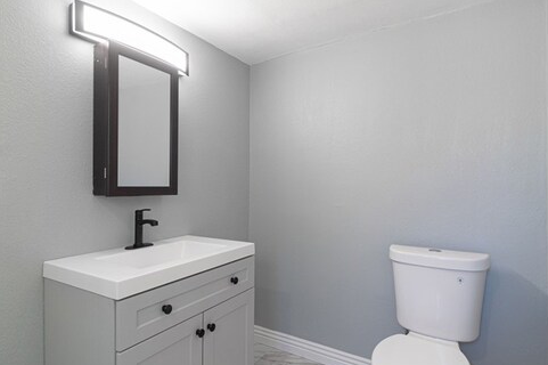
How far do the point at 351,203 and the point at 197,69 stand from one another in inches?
52.4

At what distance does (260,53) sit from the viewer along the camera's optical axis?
2.29 m

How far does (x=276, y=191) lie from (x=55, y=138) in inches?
55.8

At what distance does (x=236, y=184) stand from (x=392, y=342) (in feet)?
4.70

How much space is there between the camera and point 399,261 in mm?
1645

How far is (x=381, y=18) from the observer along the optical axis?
1829 millimetres

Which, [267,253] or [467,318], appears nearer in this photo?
[467,318]

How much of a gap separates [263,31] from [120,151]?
116 centimetres

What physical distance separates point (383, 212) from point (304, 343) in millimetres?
1093

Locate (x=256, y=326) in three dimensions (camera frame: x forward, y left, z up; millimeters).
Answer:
(2419, 134, -1137)

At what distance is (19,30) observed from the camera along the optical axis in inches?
48.2

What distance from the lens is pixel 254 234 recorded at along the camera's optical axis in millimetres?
2438

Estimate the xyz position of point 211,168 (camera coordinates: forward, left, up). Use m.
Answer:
(2.14, 0.43, 0.10)

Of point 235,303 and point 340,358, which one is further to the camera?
point 340,358

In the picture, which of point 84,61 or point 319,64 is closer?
point 84,61

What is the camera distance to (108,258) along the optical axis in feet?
4.49

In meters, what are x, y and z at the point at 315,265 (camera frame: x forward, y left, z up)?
(2.15, -0.29, -0.58)

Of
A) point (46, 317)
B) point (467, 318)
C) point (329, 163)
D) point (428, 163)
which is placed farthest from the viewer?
point (329, 163)

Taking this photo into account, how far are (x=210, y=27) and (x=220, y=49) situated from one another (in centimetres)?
28

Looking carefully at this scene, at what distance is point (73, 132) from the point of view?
139cm

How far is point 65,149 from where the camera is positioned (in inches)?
53.5

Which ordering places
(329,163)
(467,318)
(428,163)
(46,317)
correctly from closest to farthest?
(46,317), (467,318), (428,163), (329,163)

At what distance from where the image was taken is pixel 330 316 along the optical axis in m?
2.09
